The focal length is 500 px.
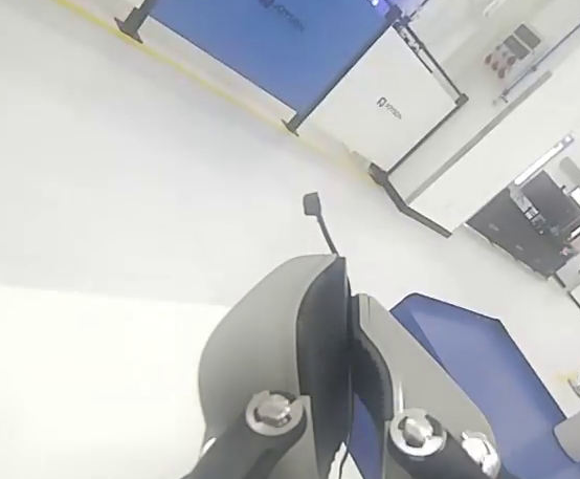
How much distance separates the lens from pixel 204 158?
266.6 cm

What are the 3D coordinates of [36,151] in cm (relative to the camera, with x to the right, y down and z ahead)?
(-83.2, -28.4, 179.5)

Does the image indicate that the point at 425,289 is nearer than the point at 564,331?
Yes

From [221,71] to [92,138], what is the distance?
1754 mm

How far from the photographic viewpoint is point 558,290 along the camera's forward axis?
21.216 ft

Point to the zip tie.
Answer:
(316,213)

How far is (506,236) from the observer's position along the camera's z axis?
20.241 feet

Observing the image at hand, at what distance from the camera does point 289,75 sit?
3.704 metres

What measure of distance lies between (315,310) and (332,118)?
166.42 inches

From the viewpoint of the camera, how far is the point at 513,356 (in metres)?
0.939

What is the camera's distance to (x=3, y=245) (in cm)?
142.0

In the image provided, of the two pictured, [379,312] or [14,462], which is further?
[14,462]

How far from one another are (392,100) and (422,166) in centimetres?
79.2

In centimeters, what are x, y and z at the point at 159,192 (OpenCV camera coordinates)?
(-52.0, -18.5, 214.0)

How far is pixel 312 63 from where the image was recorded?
3.699m

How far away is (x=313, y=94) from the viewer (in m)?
3.900

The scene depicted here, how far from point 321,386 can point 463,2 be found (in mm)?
5809

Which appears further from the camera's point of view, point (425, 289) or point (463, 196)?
point (463, 196)
